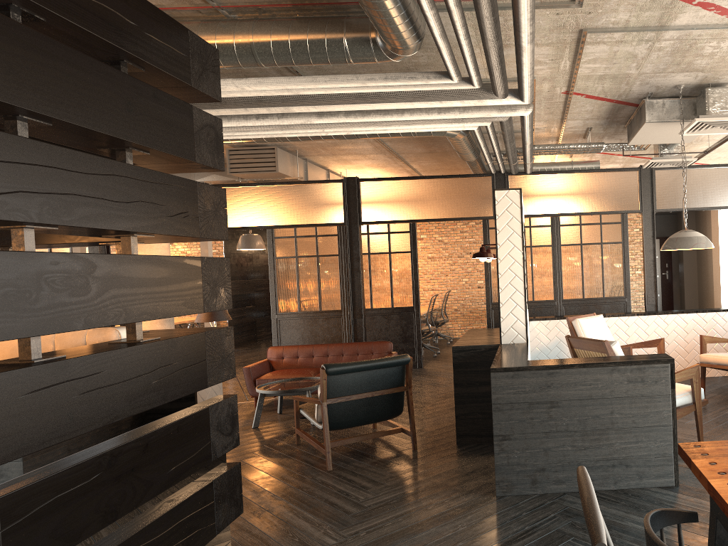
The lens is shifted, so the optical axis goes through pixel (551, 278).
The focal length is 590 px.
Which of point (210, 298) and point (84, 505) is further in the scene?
point (210, 298)

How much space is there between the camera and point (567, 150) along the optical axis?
7342 millimetres

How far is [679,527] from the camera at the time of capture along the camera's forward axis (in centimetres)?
177

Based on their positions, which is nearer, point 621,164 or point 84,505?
point 84,505

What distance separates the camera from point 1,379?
6.14 ft

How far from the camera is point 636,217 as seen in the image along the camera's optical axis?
12769mm

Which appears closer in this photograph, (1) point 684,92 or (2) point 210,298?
(2) point 210,298

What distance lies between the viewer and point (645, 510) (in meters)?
3.47

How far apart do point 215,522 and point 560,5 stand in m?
3.55

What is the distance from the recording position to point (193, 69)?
3034 millimetres

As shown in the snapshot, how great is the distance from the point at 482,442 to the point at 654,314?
309 cm

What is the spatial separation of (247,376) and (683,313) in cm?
513

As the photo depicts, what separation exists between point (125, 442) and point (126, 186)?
41.8 inches

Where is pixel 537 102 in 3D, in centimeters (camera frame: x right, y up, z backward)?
(-15, 177, -591)

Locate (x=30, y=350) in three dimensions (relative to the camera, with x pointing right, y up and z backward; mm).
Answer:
(-1878, -259, -2131)

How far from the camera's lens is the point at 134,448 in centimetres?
247

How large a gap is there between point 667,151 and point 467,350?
412cm

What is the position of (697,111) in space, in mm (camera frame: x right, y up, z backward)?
(1429, 1653, -5831)

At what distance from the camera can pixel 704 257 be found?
13827 millimetres

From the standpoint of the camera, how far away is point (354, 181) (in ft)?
25.7

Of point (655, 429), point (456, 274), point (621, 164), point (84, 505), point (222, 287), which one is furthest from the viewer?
point (456, 274)

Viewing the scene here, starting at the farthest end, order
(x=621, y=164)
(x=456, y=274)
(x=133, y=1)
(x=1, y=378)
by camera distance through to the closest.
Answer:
1. (x=456, y=274)
2. (x=621, y=164)
3. (x=133, y=1)
4. (x=1, y=378)

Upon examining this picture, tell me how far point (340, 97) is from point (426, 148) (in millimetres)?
3658
